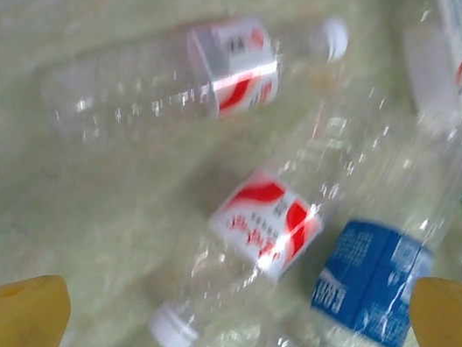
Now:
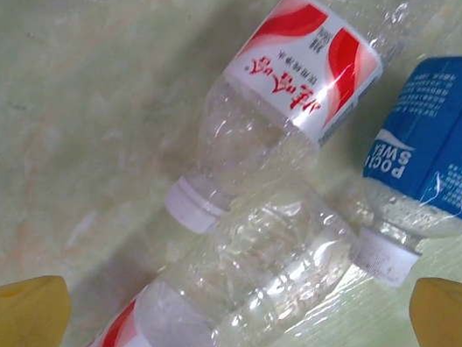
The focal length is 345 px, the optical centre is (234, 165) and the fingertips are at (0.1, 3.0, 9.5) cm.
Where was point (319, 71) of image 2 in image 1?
[280, 229]
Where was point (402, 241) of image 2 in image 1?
out of view
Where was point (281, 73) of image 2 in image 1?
[252, 229]
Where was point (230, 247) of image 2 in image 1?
out of view
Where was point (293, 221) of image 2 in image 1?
[254, 344]
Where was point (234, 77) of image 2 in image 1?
[217, 229]
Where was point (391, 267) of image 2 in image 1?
out of view
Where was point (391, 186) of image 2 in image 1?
[332, 316]
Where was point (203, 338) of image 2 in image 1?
out of view
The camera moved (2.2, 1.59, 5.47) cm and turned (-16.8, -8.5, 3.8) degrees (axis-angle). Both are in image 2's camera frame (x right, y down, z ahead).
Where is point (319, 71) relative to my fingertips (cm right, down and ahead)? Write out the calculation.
Same point in image 1: (280, 229)
Lens distortion: small
With the camera's turn undone = (280, 229) rotated by (16.8, 8.5, -3.8) degrees = (334, 122)
Parallax in y = 122 − 71 = 51 px
Pixels from centre = 122 − 165 = -43 px
Depth = (focal length × move down − pixels from centre × move ahead) ÷ parallax = (345 × 1.59 − (-43) × 5.47) ÷ 51 = (548.55 − (-235.21)) ÷ 51 = 783.76 ÷ 51 = 15.4 cm
Right of the camera = (x − centre x) × depth ÷ focal length = (319 − 234) × 15.4 ÷ 345 = 3.8 cm
Down from the camera = (y − centre y) × depth ÷ focal length = (71 − 165) × 15.4 ÷ 345 = -4.2 cm
Offset = (right, down, depth) − fingertips = (3.8, -4.2, 15.4) − (0.1, 3.0, 9.5) = (3.7, -7.2, 5.9) cm
Between the fingers? no
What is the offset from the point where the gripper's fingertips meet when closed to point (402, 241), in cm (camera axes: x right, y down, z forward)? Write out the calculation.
Same point in image 1: out of view, so can't triangulate
Depth ≈ 17.3 cm
Right of the camera = (x − centre x) × depth ÷ focal length = (402 − 234) × 17.3 ÷ 345 = 8.4 cm
Down from the camera = (y − centre y) × depth ÷ focal length = (241 − 165) × 17.3 ÷ 345 = 3.8 cm
Offset = (right, down, depth) − fingertips = (8.4, 3.8, 17.3) − (0.1, 3.0, 9.5) = (8.3, 0.8, 7.8) cm
Between the fingers? no
